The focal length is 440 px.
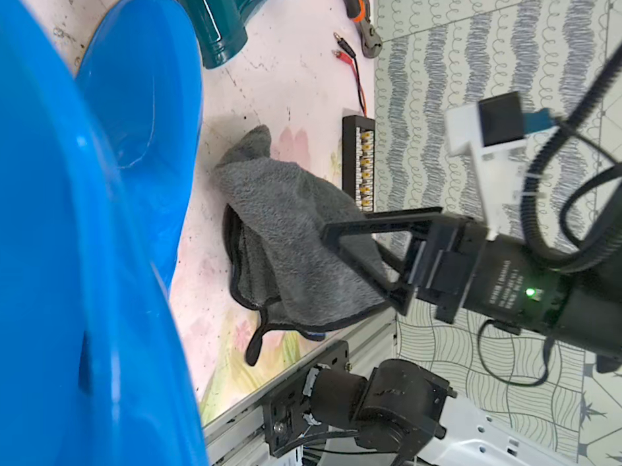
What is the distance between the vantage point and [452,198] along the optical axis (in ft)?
2.52

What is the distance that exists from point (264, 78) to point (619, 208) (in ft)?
1.01

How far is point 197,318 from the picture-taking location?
38.6 cm

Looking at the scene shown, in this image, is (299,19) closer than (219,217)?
No

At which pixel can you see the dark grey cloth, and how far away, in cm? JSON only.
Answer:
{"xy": [291, 243], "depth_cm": 36.1}

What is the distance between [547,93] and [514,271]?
0.45m

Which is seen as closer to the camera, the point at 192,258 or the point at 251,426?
the point at 192,258

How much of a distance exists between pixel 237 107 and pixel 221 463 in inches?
12.82

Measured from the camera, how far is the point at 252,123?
0.45 m

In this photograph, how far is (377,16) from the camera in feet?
2.58

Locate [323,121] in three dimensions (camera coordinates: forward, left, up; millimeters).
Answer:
(582, -8, 128)

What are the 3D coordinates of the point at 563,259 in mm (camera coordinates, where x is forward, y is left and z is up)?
(328, -152, -18)

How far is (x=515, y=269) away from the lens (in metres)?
0.34

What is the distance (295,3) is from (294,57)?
53 mm

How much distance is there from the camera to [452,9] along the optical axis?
2.415 feet

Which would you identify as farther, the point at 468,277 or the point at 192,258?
the point at 192,258

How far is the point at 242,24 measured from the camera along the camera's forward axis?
38.5 cm

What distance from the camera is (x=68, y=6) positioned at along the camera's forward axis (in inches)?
10.71
